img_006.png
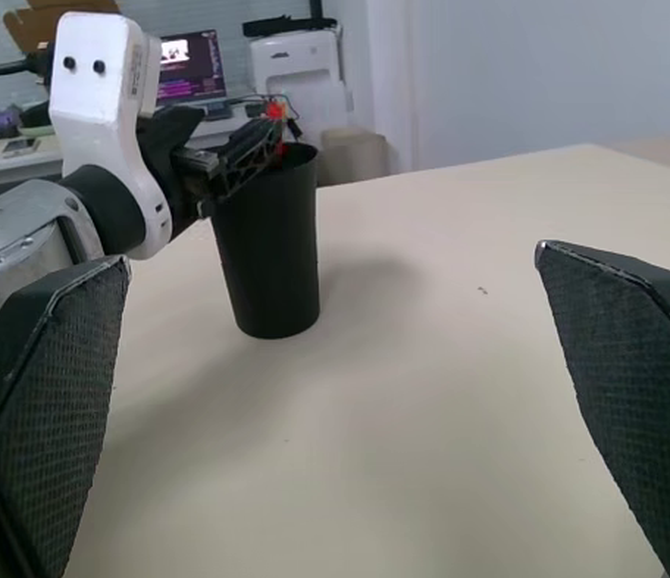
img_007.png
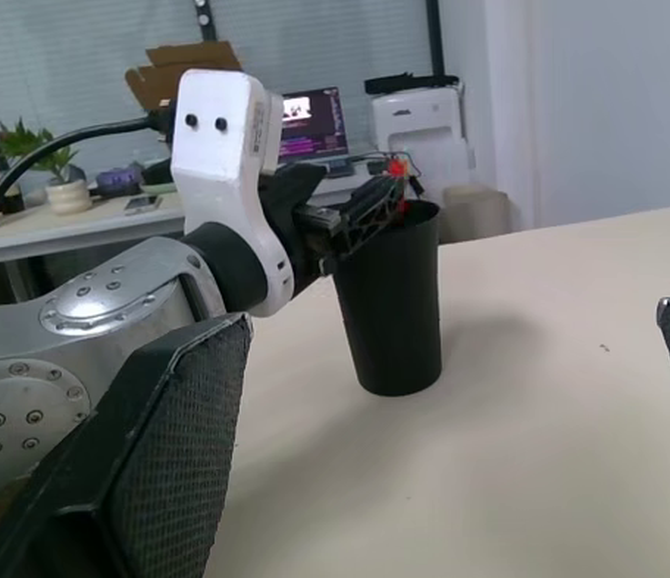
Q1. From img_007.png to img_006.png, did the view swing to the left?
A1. no

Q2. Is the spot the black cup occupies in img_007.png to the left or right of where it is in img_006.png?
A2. right

